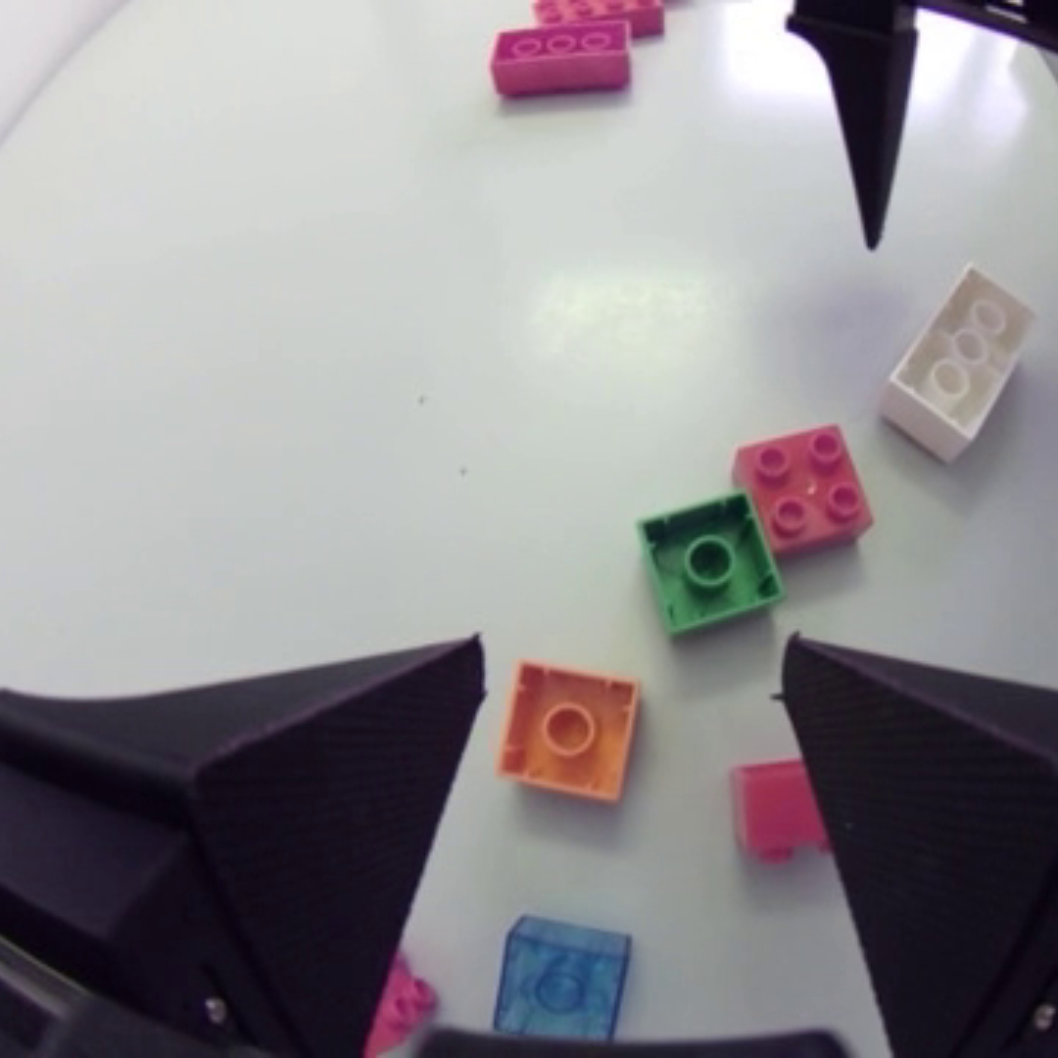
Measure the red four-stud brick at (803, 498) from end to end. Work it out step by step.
Physical size ≈ 3.3 cm
Edge pixels: (781, 437), (821, 547)
Size in the image = sqrt((821 - 781)^2 + (547 - 437)^2) = 117 px
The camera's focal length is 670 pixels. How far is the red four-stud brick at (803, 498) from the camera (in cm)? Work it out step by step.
Depth = focal length * physical size / size in the image = 670 * 3.3 / 117 = 18.9 cm
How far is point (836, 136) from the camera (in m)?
0.257
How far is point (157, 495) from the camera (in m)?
0.211
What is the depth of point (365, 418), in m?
0.216
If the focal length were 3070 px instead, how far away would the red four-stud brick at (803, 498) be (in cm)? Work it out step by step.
Depth = focal length * physical size / size in the image = 3070 * 3.3 / 117 = 86.6 cm
